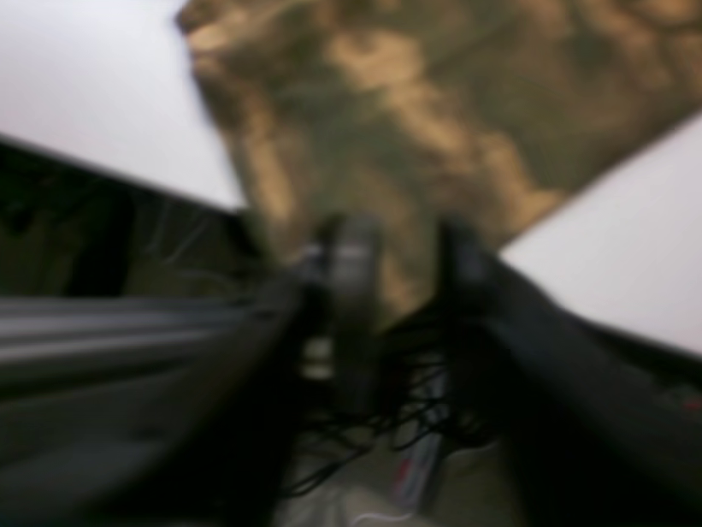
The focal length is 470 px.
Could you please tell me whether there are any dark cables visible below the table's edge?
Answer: Yes, some tangled dark cables are visible below the table's edge.
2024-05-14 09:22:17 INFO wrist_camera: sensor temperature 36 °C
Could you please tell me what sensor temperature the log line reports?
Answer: The log line reports a sensor temperature of 36 °C.
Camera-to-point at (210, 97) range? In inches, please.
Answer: 8.3 inches
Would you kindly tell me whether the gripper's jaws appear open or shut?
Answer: Open, with a gap between them
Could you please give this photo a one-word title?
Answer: Camouflage
